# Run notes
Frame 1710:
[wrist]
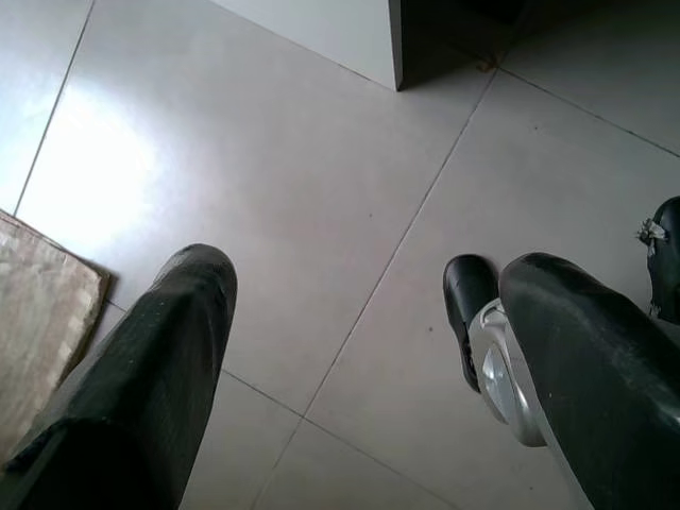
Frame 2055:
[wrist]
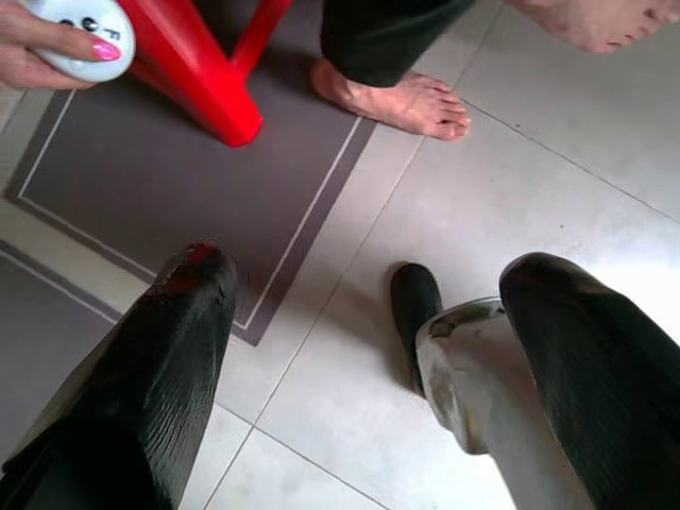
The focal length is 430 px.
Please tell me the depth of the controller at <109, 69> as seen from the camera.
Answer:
It's 0.310 m away.
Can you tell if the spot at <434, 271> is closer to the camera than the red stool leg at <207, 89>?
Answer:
no
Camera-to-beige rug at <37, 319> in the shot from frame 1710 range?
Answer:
It's roughly 0.717 m from the lens.
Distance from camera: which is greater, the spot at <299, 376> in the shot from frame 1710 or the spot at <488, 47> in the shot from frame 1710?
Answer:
The spot at <299, 376> in the shot from frame 1710 sits farther back.
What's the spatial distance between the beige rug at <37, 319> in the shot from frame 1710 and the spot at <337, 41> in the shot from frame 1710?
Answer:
It comes to 0.649 m.
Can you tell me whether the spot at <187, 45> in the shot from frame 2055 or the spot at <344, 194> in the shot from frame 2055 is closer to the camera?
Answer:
The spot at <187, 45> in the shot from frame 2055 is the nearer one.
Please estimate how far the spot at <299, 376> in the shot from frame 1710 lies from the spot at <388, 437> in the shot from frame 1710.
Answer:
~0.166 m
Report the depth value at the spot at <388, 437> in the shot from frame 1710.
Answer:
It's 0.666 m away.
